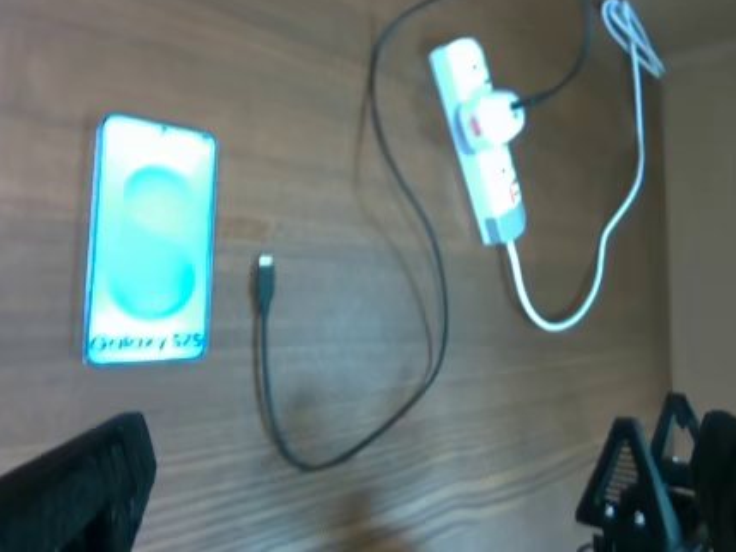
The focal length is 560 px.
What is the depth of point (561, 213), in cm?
70.2
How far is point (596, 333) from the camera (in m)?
0.750
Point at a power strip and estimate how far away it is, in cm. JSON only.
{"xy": [457, 60], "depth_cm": 53.3}
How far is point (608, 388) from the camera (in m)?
0.766
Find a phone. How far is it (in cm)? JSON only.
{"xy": [153, 199], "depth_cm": 33.9}
